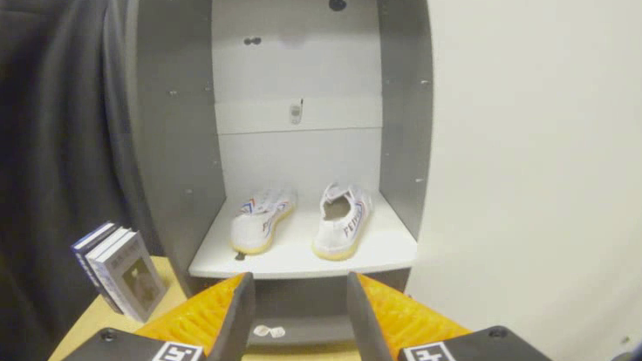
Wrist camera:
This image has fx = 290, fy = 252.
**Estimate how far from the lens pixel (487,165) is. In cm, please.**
About 24.0 cm

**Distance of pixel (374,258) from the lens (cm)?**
About 39.2 cm

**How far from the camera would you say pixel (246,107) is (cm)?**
About 55.7 cm

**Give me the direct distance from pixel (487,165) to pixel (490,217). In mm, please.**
About 57 mm

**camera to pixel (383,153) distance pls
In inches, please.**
About 23.1 in

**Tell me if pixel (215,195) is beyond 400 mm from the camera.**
Yes

